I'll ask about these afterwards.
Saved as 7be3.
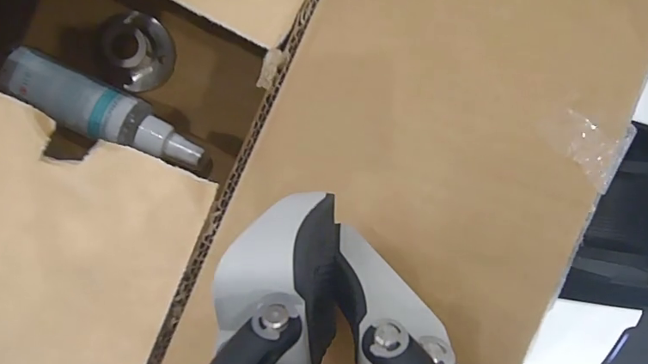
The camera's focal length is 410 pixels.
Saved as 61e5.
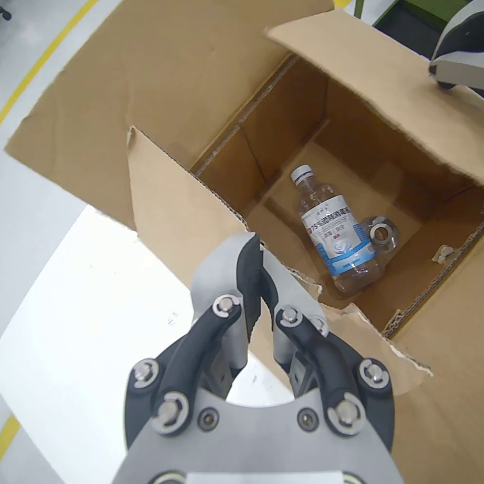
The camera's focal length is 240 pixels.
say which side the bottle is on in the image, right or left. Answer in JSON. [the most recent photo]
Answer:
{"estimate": "right"}
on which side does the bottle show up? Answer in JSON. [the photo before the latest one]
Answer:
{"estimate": "left"}
